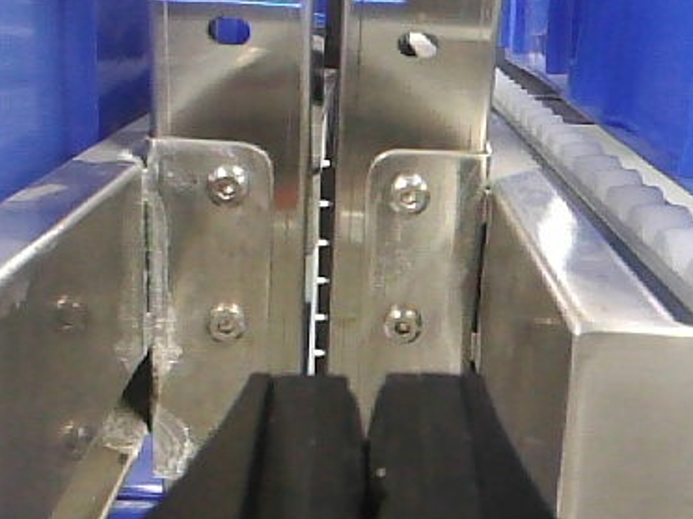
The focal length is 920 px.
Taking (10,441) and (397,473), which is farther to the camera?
(10,441)

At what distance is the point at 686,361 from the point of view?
0.18 metres

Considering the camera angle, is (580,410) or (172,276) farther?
(172,276)

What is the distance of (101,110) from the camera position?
0.34 metres

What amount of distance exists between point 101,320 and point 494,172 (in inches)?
4.99

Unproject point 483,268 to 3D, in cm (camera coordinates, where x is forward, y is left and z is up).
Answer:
(29.4, -4.3, -0.3)

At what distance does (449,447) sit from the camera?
0.09m

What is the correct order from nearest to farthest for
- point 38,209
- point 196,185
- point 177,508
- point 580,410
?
1. point 177,508
2. point 580,410
3. point 38,209
4. point 196,185

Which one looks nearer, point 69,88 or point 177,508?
point 177,508

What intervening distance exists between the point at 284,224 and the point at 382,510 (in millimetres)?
188

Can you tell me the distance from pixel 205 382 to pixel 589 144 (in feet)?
0.91

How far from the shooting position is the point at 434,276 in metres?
0.27

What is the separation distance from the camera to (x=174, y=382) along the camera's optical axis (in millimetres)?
319

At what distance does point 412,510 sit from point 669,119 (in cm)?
37.2

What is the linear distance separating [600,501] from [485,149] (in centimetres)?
12.7

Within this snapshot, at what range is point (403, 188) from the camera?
0.850 ft

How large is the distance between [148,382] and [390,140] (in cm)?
12.2

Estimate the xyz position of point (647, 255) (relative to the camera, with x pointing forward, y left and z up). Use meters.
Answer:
(0.354, -0.115, 0.002)

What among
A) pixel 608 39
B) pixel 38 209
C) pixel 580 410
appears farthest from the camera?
pixel 608 39

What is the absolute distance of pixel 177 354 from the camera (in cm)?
31.3

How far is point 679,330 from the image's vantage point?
180 mm

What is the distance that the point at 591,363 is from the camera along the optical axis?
18.2 centimetres

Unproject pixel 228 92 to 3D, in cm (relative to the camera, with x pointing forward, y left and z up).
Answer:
(26.4, 3.4, 4.9)
